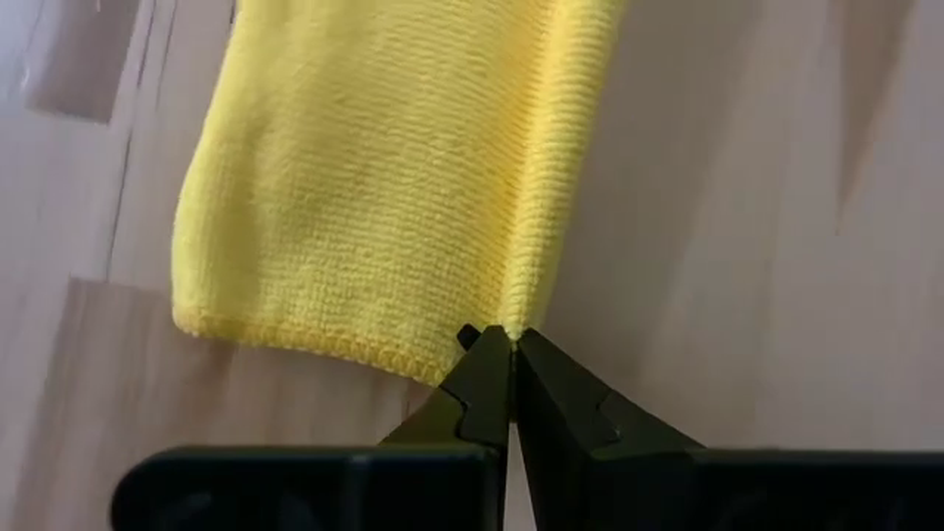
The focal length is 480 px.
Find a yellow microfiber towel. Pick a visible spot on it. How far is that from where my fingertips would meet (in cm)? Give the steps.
Where the fingertips would meet: at (519, 353), depth ≈ 11.0 cm
Yellow microfiber towel: at (381, 177), depth ≈ 11.1 cm
Forward = object depth - fingertip depth = 11.1 - 11.0 = 0.1 cm
Right of the fingertips ≈ -3.2 cm
Down from the fingertips ≈ -4.0 cm
Straight-line distance = sqrt(forward^2 + right^2 + down^2) = sqrt(0.1^2 + (-3.2)^2 + (-4.0)^2) = 5.1 cm
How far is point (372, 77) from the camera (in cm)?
11.1
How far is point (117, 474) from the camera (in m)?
0.109
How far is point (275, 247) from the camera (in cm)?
10.9
